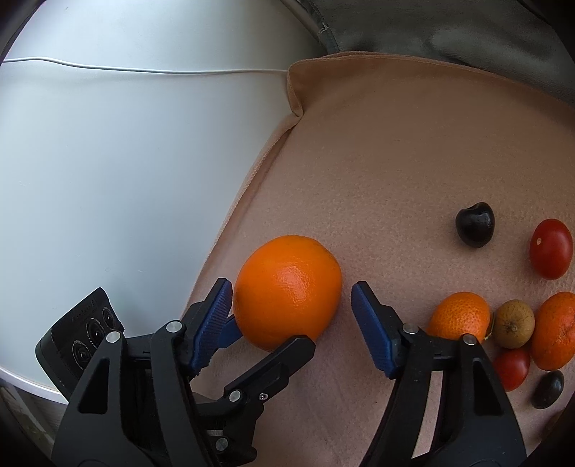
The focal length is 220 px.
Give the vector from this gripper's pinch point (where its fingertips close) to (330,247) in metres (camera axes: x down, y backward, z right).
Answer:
(-0.022, -0.026, 0.029)

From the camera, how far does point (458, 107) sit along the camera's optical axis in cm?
11.5

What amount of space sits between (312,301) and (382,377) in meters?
0.07

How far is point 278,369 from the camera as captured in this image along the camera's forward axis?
92mm

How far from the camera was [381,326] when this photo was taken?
7.5cm

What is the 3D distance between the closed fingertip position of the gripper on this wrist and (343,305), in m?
0.04

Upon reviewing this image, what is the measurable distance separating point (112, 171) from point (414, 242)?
0.762 ft

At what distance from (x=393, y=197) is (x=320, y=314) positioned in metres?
0.09

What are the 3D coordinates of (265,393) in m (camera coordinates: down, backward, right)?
(0.082, -0.086, -0.011)

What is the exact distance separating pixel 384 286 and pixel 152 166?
202 mm

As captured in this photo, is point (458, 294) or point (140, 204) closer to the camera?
point (458, 294)

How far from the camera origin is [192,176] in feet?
0.63

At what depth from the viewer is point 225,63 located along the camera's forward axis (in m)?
0.16

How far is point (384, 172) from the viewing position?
14.6cm

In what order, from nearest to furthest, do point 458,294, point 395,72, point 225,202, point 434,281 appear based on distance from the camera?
point 458,294 < point 434,281 < point 395,72 < point 225,202

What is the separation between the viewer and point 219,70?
16.1cm

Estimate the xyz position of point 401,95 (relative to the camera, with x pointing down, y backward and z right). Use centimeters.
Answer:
(-11.4, -15.0, 9.9)

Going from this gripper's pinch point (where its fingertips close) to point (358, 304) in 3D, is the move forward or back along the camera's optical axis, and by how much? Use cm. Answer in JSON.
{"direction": "back", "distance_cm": 2.9}

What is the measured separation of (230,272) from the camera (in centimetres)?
21.3

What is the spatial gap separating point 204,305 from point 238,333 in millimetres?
77

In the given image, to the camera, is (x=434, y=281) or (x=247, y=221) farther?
(x=247, y=221)

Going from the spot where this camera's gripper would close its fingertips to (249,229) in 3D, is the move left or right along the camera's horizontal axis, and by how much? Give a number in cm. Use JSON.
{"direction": "left", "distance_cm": 3.9}

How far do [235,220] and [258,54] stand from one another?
0.18 m

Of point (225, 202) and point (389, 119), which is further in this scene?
point (225, 202)

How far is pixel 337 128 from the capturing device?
18.6 cm

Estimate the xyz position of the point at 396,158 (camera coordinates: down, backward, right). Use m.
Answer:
(-0.049, -0.143, 0.078)

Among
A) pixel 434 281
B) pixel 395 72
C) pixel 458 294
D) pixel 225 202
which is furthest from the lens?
pixel 225 202
